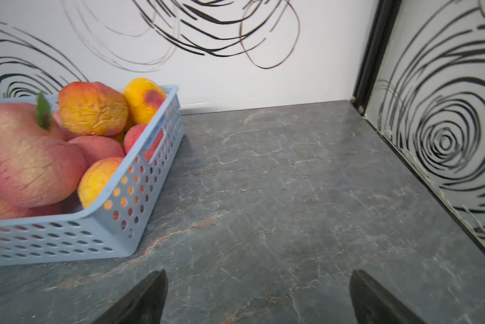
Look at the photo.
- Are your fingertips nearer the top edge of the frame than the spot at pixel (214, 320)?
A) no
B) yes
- B
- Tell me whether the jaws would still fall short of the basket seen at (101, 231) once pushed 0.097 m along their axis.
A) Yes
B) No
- B
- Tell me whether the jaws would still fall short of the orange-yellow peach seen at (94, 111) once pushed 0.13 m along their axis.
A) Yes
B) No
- A
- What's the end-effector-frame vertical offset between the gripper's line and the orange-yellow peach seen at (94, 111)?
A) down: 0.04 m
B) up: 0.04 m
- B
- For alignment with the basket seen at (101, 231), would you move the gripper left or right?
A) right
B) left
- B
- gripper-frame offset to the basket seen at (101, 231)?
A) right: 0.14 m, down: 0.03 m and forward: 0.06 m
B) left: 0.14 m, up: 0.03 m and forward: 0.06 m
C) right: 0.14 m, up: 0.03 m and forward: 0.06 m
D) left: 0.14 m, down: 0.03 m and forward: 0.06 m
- D
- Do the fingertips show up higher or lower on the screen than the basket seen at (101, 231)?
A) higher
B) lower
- B
